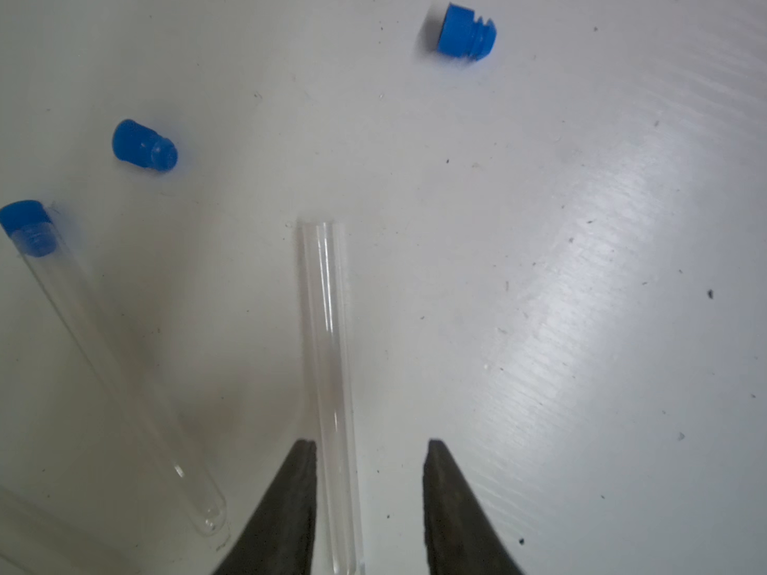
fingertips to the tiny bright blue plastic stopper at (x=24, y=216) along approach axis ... 8.0 cm
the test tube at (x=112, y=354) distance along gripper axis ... 6.4 cm
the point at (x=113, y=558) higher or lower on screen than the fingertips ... Lower
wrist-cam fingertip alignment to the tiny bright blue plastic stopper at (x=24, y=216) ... Left by 14.9 cm / up by 3.6 cm
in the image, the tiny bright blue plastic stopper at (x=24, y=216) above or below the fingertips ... Above
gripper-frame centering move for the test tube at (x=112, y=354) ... Left by 12.0 cm / down by 2.1 cm
